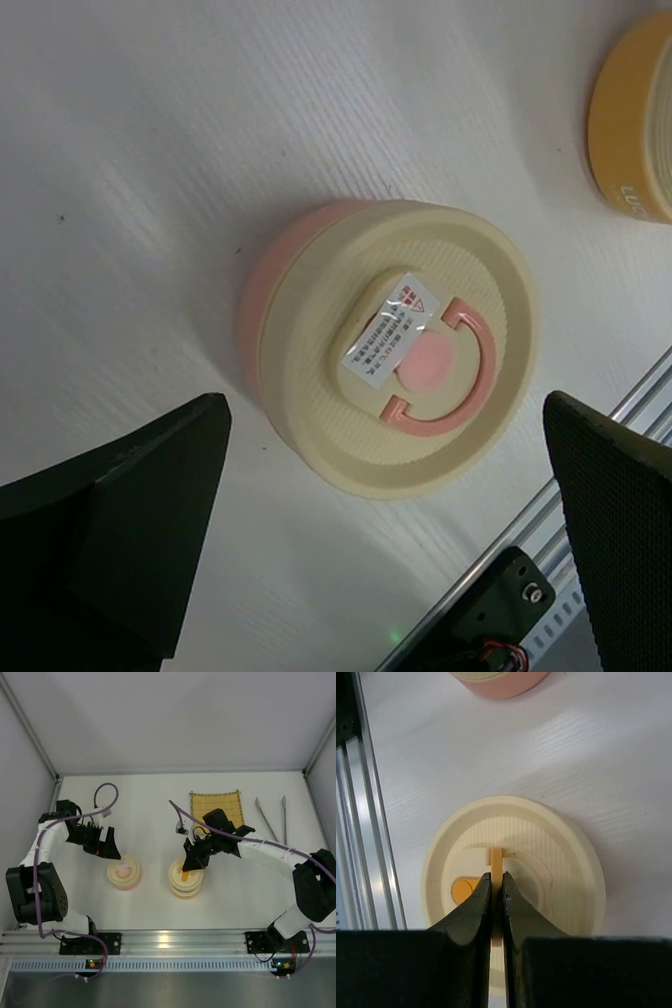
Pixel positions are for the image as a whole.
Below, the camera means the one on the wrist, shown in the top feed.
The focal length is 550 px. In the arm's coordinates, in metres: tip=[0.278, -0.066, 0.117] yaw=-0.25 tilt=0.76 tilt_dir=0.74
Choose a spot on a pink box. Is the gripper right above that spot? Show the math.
Pink box: at (394, 365)
Spot straight below the gripper: (320, 362)
Offset right in the picture ≈ 0.027 m
Offset up in the picture ≈ -0.004 m
Picture right, in the arm's axes = (cos(yaw), sin(yaw)) = (cos(-0.25), sin(-0.25)) = (0.969, -0.247)
Picture up, in the arm's axes = (-sin(yaw), cos(yaw)) = (0.247, 0.969)
Move = offset right × picture right + offset up × picture up = 0.027 × (0.969, -0.247) + (-0.004) × (0.247, 0.969) = (0.025, -0.011) m
New position = tip + move = (0.278, -0.066) + (0.025, -0.011) = (0.303, -0.077) m
Length of the move = √(0.025² + (-0.011)²) = 0.027 m
Lined up (within 0.02 m)? 0.027 ≥ 0.02, so no
